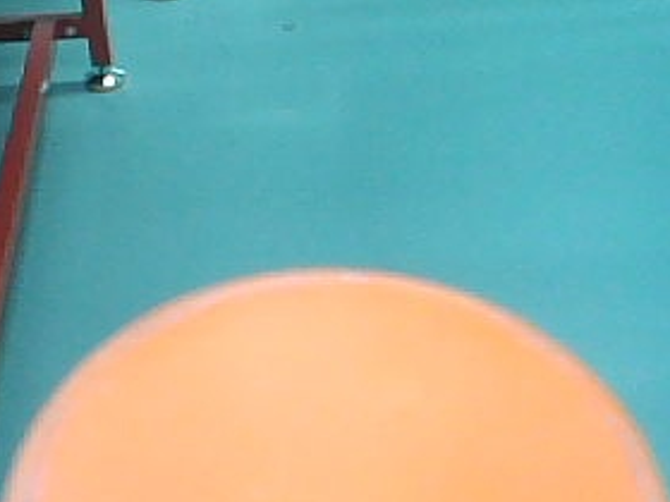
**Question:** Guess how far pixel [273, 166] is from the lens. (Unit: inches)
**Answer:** 80.6 inches.

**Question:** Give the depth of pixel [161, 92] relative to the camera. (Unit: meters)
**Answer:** 2.270 meters.

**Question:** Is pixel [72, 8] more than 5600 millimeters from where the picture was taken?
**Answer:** No.

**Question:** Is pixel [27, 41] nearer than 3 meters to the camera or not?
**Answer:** Yes.

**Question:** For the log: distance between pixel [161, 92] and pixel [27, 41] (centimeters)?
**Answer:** 27.2 centimeters.

